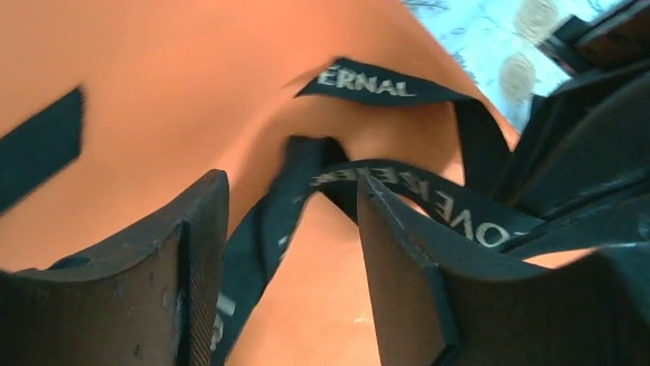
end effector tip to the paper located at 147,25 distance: 9.6 cm
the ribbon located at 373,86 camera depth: 20.8 cm
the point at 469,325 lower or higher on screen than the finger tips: lower
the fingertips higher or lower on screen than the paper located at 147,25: lower
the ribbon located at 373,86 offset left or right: right 3.8 cm
